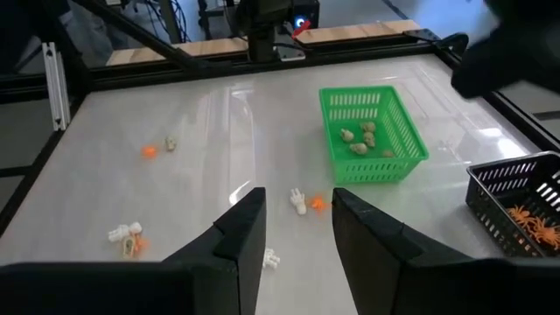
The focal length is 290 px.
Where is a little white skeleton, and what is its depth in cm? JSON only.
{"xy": [298, 197], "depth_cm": 35.0}
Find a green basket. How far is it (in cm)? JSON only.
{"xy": [353, 105], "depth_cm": 43.7}
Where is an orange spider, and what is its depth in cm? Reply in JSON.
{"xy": [543, 233], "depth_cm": 29.8}
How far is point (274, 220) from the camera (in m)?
0.339
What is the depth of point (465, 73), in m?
0.206
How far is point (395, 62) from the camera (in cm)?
58.3
